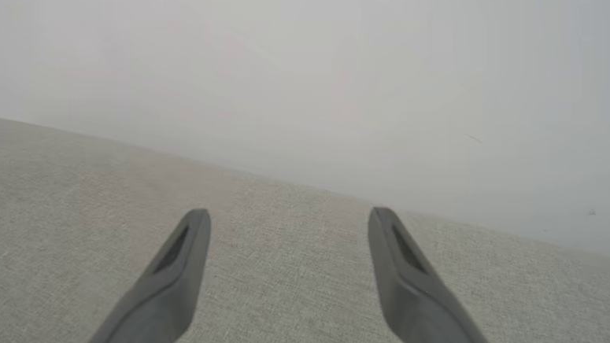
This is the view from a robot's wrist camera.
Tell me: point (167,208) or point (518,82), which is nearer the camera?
point (167,208)
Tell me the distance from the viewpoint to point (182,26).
about 48.5 centimeters
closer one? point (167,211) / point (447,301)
point (447,301)
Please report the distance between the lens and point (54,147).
about 41.8 centimeters
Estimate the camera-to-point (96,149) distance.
about 41.8 centimeters
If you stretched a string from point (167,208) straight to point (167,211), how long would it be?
about 0.5 centimeters
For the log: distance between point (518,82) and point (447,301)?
about 41.2 centimeters
